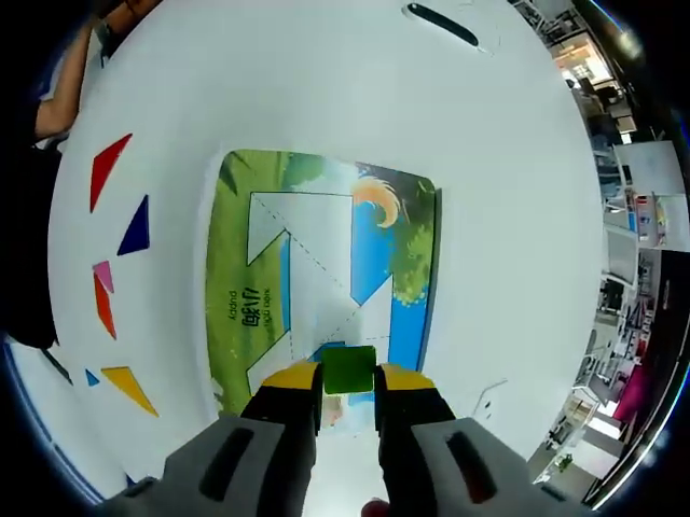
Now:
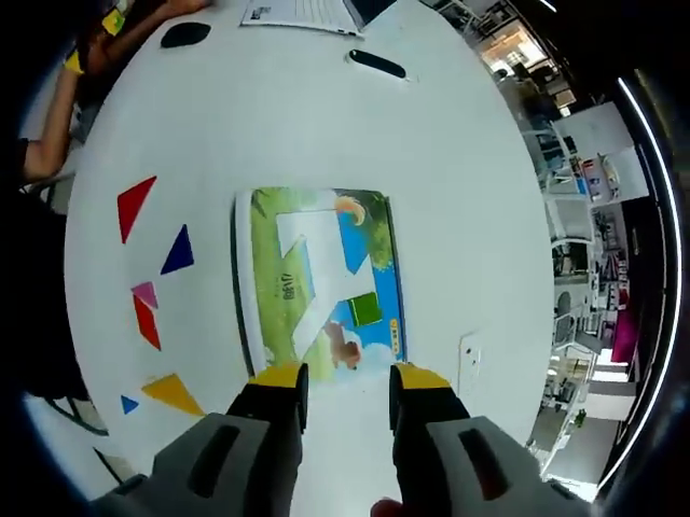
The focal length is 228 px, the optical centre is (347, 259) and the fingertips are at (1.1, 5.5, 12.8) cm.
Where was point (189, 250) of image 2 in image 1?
[147, 229]
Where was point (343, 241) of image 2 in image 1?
[353, 250]
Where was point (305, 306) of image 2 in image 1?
[273, 341]
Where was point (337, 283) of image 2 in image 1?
[330, 316]
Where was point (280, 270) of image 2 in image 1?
[243, 282]
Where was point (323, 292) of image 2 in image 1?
[304, 326]
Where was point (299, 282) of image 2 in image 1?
[268, 305]
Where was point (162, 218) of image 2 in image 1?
[128, 185]
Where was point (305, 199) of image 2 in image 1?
[305, 173]
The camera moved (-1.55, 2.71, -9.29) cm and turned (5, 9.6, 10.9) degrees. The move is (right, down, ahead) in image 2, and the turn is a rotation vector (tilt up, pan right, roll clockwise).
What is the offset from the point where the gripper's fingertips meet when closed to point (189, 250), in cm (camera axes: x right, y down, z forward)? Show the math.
Match in image 1: (147, 229)
Lens distortion: too large to triangulate
Depth ≈ 19.1 cm
Right of the camera ≈ -16.0 cm
Down from the camera ≈ -0.9 cm
From the fingertips = (right, down, depth) - fingertips = (-16.0, -0.9, 19.1) - (1.1, 5.5, 12.8) = (-17.1, -6.4, 6.3) cm
Between the fingers? no
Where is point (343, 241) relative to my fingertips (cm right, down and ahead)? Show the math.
Match in image 1: (353, 250)
Lens distortion: small
Corrected for the turn = (353, 250) rotated by (-5, -9.6, -10.9) degrees = (315, 273)
Disparity in y = 273 - 241 = 32 px
Pixels from centre = 273 - 259 = 14 px
Depth = (focal length × move down - pixels from centre × move ahead) / disparity = (228 × 2.71 - 14 × (-9.29)) / 32 = (617.88 - (-130.06)) / 32 = 747.94 / 32 = 23.4 cm
Right of the camera = (x - centre x) × depth / focal length = (343 - 347) × 23.4 / 228 = -0.4 cm
Down from the camera = (y - centre y) × depth / focal length = (241 - 259) × 23.4 / 228 = -1.8 cm
From the fingertips = (right, down, depth) - fingertips = (-0.4, -1.8, 23.4) - (1.1, 5.5, 12.8) = (-1.5, -7.3, 10.6) cm
Between the fingers? no
